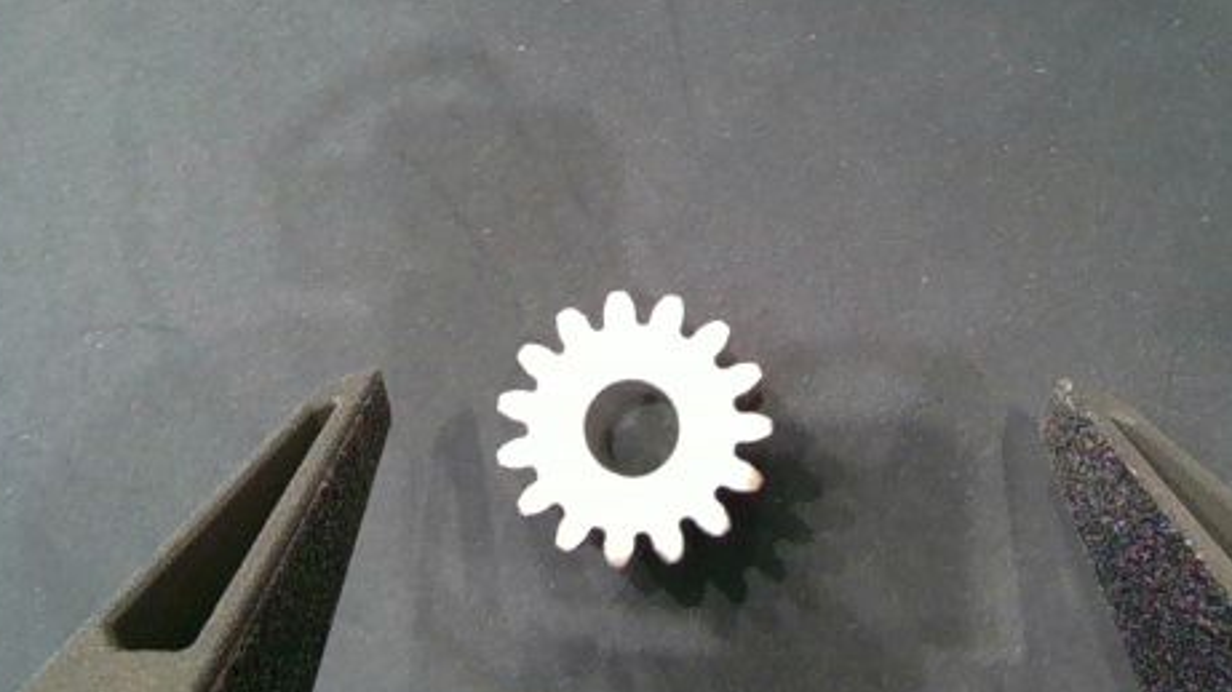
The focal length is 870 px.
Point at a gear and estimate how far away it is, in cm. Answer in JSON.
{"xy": [634, 351], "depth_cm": 13.1}
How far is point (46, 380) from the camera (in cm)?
16.6
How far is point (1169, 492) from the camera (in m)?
0.10
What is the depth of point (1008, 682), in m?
0.15
